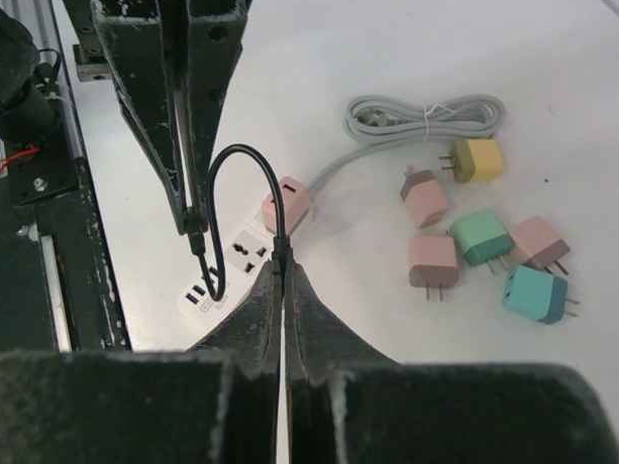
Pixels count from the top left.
(1) In a horizontally flipped copy of this photo, is the pink plug at x=422, y=196 to the right or left of the white plastic power strip at x=247, y=247?
Solution: left
(2) If you nudge a selection box from the white plastic power strip at x=247, y=247 to the pink plug at x=422, y=196 on this image using arrow keys, do you press left or right?
Solution: right
